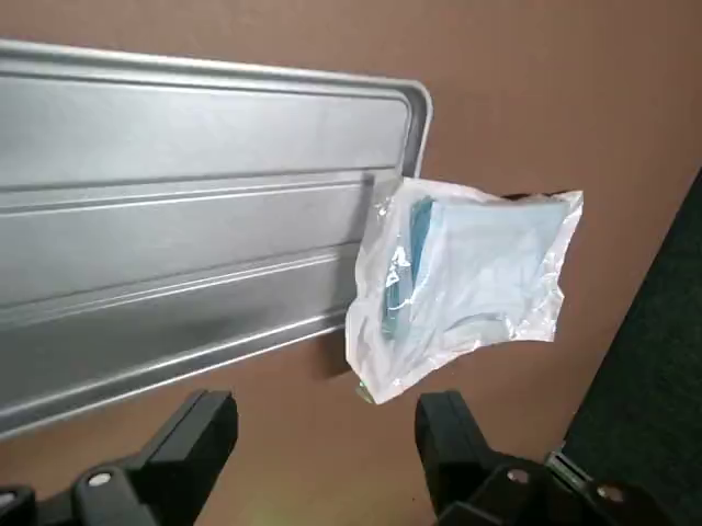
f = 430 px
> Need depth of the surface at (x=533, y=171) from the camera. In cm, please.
around 33.7 centimetres
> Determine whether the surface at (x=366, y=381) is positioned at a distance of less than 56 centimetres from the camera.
yes
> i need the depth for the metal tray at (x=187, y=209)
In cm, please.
around 18.5 centimetres
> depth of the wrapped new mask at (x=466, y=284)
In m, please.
around 0.293 metres
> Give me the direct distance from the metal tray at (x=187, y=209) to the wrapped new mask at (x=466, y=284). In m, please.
around 0.189 metres
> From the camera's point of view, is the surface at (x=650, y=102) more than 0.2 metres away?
yes
